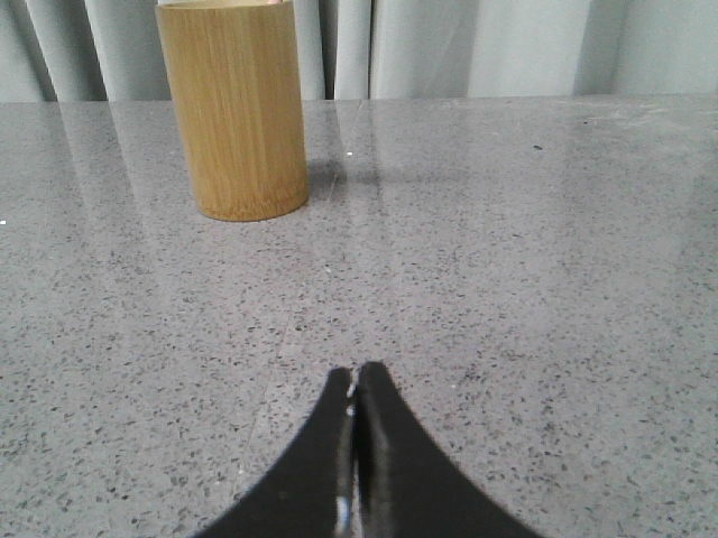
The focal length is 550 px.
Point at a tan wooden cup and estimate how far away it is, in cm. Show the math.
Location: (230, 49)
Edge pixels: (176, 114), (301, 104)
Size in pixels = √((301 − 176)² + (114 − 104)²) = 125 px
True size ≈ 7.7 cm
Depth = focal length × true size / size in pixels = 550 × 7.7 / 125 = 33.9 cm
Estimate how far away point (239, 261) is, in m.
0.314
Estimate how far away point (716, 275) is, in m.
0.286
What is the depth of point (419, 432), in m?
0.085
